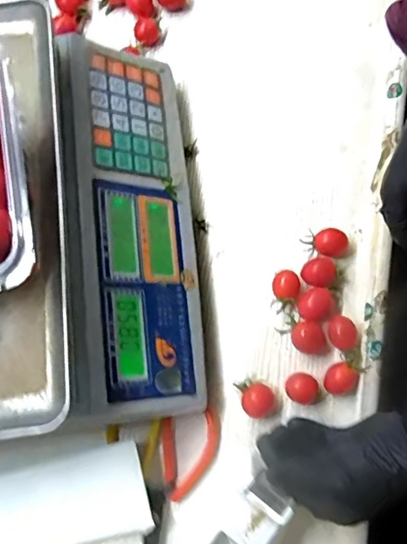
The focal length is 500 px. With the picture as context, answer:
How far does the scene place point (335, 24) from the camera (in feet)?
1.749

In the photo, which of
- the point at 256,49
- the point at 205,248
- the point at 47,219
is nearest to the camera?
the point at 47,219

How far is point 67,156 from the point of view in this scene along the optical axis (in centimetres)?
42.7

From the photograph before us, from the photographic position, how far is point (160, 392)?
40.8cm

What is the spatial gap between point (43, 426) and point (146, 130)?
10.64 inches

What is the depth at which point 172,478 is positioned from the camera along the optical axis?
1.436 feet

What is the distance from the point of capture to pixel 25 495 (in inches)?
17.35

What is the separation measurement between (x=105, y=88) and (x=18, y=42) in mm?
72

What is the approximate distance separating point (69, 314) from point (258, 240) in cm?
19.0

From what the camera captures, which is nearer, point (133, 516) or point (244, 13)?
point (133, 516)

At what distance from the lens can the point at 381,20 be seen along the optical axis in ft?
1.691

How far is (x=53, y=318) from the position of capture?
377 millimetres

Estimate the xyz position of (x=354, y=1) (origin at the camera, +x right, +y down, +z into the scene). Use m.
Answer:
(0.162, -0.286, 0.533)

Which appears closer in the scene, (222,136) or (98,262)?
(98,262)

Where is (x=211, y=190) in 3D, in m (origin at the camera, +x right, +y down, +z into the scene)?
(0.011, -0.079, 0.506)

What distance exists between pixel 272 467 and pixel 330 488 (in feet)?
0.174

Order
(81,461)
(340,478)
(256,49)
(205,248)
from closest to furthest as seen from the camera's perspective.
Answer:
1. (340,478)
2. (81,461)
3. (205,248)
4. (256,49)

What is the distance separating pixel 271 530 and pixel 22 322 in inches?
9.47

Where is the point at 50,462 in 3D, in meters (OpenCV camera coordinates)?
(-0.129, 0.165, 0.449)

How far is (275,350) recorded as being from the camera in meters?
0.449

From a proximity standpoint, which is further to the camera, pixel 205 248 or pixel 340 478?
pixel 205 248

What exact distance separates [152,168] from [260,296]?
0.150m

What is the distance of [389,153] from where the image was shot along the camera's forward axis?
1.531ft
